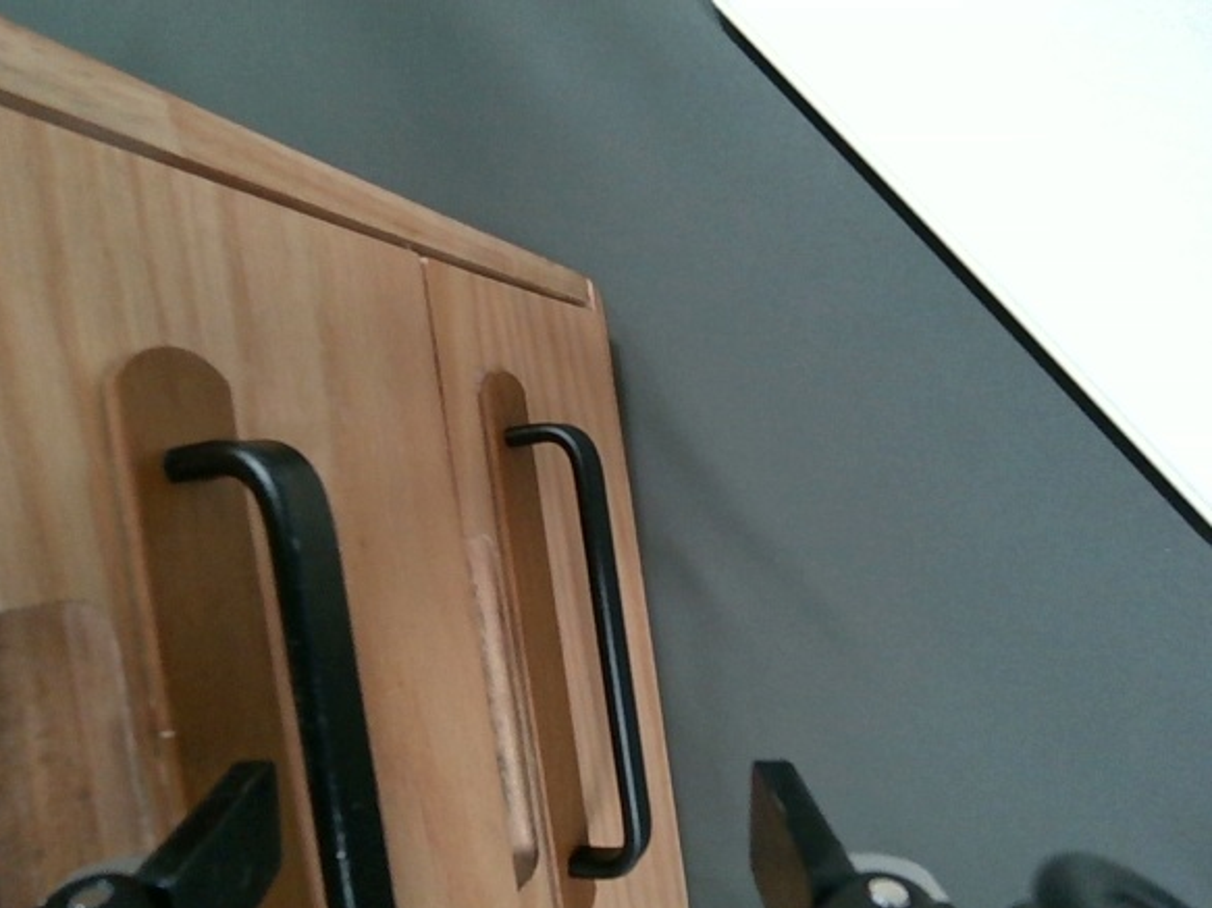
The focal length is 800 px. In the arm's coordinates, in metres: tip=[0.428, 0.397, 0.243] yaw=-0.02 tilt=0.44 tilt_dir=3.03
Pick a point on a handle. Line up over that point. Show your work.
Handle: pixel (591, 863)
Going straight down, the gripper lands at: (769, 561)
Gap right in the image ≈ -0.038 m
Gap up in the image ≈ -0.093 m
Image right, in the arm's axes = (cos(yaw), sin(yaw)) = (cos(-0.02), sin(-0.02)) = (1.000, -0.020)
Image up, in the arm's axes = (-sin(yaw), cos(yaw)) = (0.020, 1.000)
Move = gap right * image right + gap up * image up = -0.038 * (1.000, -0.020) + (-0.093) * (0.020, 1.000) = (-0.040, -0.092) m
Goal = tip + move = (0.428, 0.397) + (-0.040, -0.092) = (0.388, 0.305) m
Distance to move = sqrt((-0.040)^2 + (-0.092)^2) = 0.100 m
Lined up before the move (within 0.02 m)? 0.100 >= 0.02, so no
